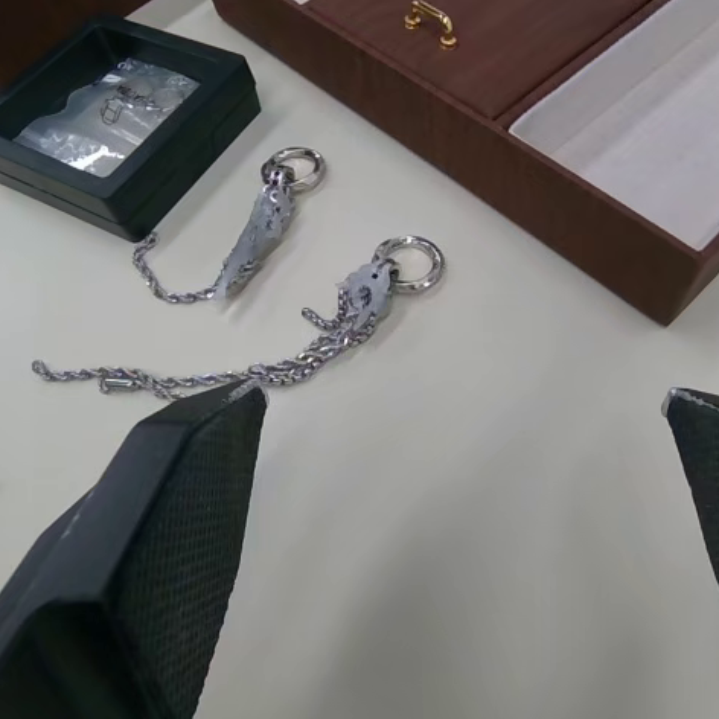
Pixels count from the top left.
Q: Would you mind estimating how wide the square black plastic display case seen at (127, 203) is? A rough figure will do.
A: 7 centimetres
